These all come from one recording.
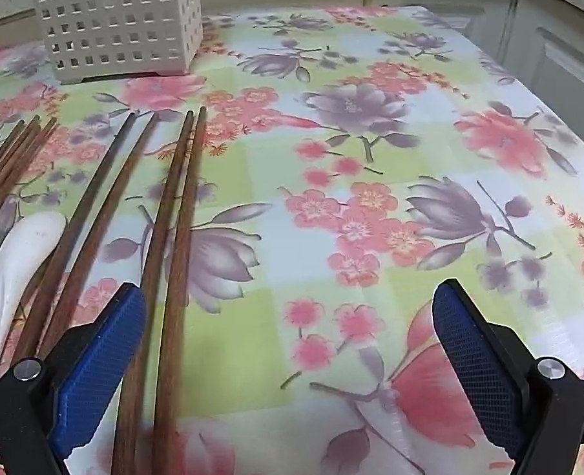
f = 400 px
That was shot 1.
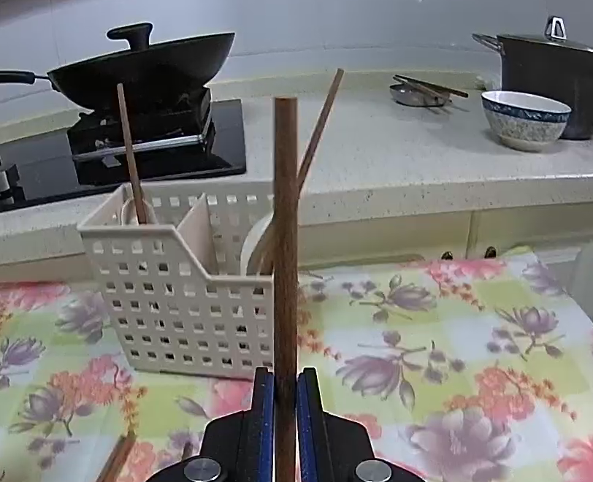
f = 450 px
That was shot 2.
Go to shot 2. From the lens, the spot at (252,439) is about 0.08 metres away.
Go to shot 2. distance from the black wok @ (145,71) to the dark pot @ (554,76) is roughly 0.60 metres
